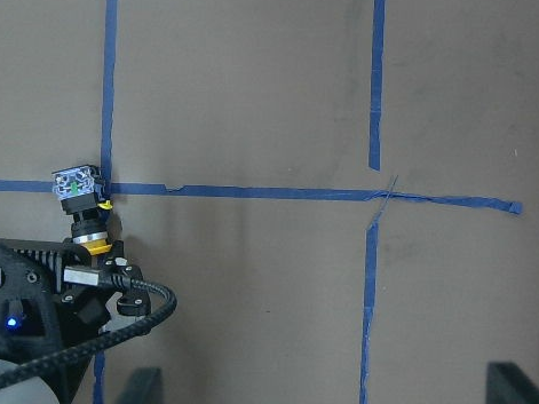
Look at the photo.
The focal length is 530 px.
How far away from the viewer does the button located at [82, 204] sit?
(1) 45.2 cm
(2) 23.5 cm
1
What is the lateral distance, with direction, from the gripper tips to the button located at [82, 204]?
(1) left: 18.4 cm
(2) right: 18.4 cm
1
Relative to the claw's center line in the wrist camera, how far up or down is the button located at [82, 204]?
up: 1.2 cm
